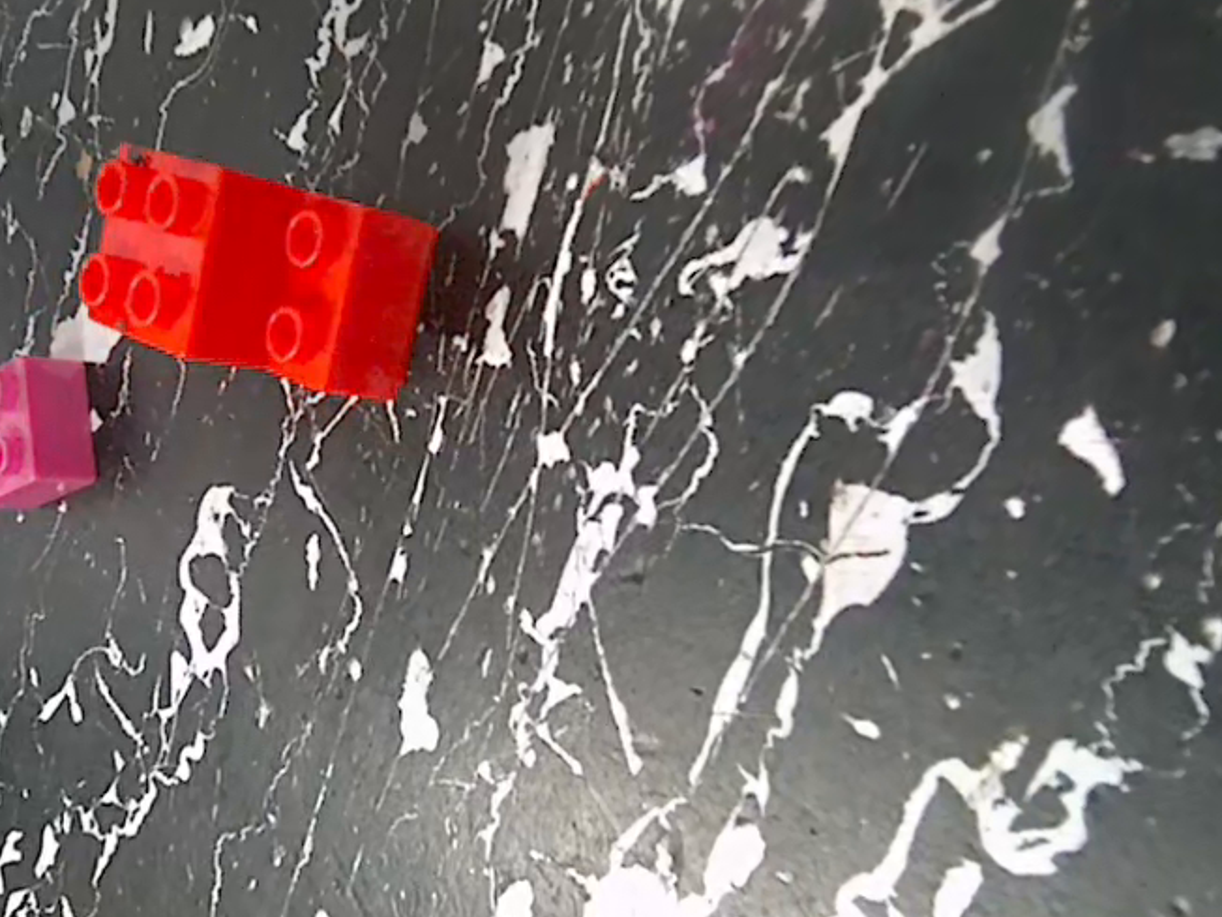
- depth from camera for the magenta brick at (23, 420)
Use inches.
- 12.8 in from the camera.
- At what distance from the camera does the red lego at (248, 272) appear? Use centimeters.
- I'd say 22.3 cm.
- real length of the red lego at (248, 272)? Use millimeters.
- It measures roughly 60 mm.
